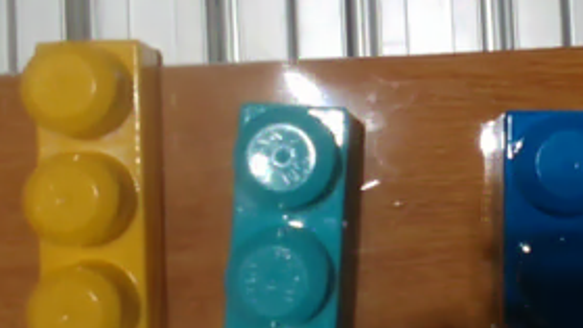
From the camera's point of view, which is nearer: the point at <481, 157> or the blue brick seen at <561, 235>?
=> blue brick seen at <561, 235>
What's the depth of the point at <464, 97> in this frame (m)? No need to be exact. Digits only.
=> 0.30
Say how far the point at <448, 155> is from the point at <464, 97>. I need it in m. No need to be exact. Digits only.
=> 0.02
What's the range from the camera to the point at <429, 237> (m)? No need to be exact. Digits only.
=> 0.30
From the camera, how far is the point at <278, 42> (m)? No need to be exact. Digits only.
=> 0.31
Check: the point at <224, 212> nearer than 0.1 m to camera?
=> No
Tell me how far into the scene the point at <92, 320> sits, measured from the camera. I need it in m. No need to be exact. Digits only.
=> 0.27
